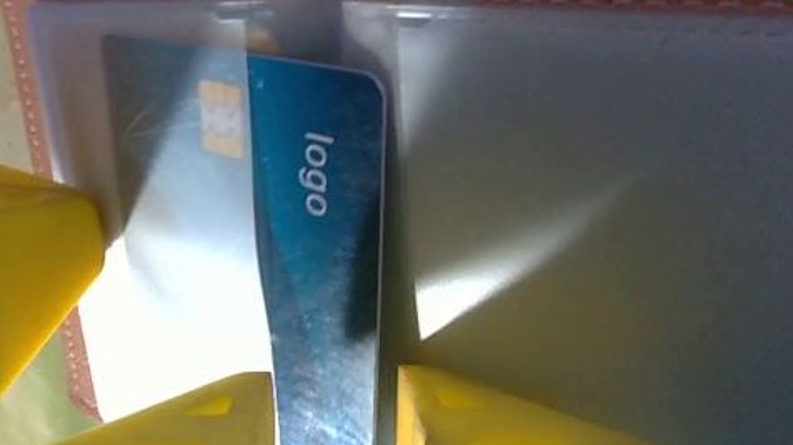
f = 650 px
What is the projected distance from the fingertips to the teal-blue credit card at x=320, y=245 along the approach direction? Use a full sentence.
Along the tool axis, the teal-blue credit card at x=320, y=245 sits beyond the tool tip by 0.008 m.
